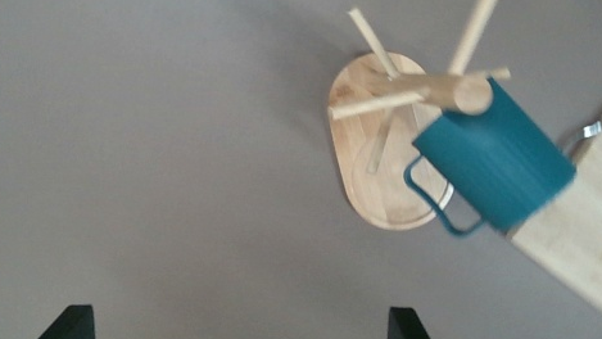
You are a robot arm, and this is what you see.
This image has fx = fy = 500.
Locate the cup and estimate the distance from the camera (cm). (496, 157), 35 cm
